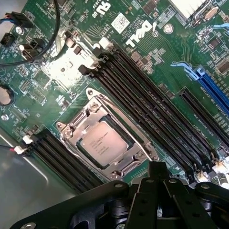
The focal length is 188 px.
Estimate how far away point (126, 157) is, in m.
0.200
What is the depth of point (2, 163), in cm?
20.5
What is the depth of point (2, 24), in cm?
19.8
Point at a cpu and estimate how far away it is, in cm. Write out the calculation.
Pixel: (103, 144)
Edges: (89, 130), (116, 157)
Apparent size = √((116 − 89)² + (157 − 130)²) = 38 px
True size ≈ 4.1 cm
Depth = focal length × true size / apparent size = 188 × 4.1 / 38 = 20.3 cm
